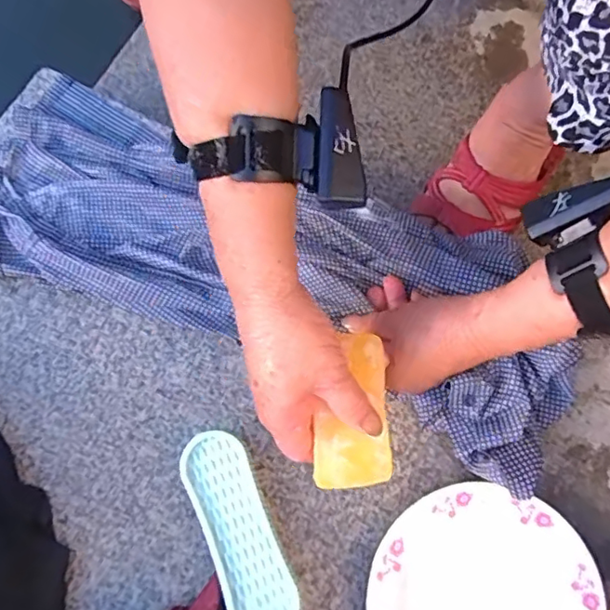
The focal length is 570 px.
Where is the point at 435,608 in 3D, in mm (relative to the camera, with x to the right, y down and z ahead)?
(99, 230, 423)

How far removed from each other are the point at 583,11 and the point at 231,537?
1.300ft

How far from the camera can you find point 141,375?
493mm

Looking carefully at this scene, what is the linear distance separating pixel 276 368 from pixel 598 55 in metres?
0.235

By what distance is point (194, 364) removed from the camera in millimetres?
494

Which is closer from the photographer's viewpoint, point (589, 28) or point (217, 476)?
point (589, 28)

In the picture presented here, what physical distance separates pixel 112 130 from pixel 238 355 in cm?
25.3

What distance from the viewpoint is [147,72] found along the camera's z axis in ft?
2.197

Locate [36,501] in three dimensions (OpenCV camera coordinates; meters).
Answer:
(-0.213, 0.157, 0.468)

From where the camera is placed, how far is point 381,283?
473 millimetres

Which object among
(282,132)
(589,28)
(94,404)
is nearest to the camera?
(589,28)

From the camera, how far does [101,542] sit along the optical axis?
45.9 cm

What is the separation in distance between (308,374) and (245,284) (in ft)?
0.214

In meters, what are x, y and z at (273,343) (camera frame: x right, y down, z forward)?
(-0.018, 0.023, 0.335)

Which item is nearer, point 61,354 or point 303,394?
point 303,394

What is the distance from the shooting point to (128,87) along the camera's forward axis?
66.1 cm

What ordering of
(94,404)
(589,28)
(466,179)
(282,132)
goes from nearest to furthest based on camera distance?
1. (589,28)
2. (282,132)
3. (94,404)
4. (466,179)

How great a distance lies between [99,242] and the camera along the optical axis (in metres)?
0.513

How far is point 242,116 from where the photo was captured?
31.8 centimetres

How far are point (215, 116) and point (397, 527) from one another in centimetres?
32.1

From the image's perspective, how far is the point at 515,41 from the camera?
656mm

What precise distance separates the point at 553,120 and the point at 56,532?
0.475 metres

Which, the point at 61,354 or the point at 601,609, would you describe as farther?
the point at 61,354
